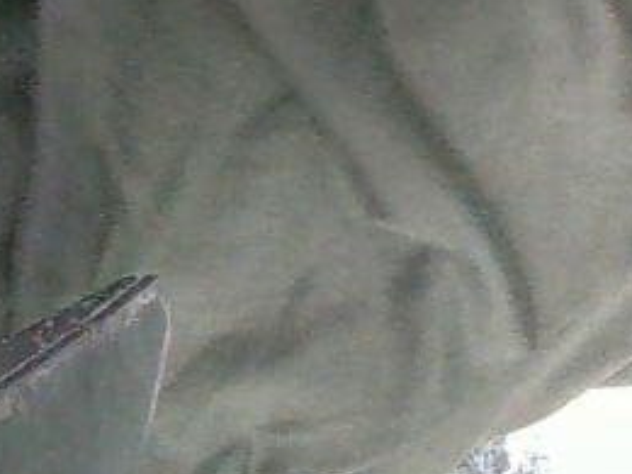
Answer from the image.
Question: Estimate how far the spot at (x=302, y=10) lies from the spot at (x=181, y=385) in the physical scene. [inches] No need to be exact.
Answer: Best guess: 4in.

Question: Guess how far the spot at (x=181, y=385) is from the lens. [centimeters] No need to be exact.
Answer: The spot at (x=181, y=385) sits about 23cm away.

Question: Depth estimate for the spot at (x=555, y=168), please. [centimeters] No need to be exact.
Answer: The spot at (x=555, y=168) sits about 22cm away.

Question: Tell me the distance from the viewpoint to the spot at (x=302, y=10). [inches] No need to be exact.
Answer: Around 7in.

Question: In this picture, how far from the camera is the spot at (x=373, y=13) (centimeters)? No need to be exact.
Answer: Approximately 19cm.

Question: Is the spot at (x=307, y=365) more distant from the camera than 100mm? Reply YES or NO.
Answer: YES

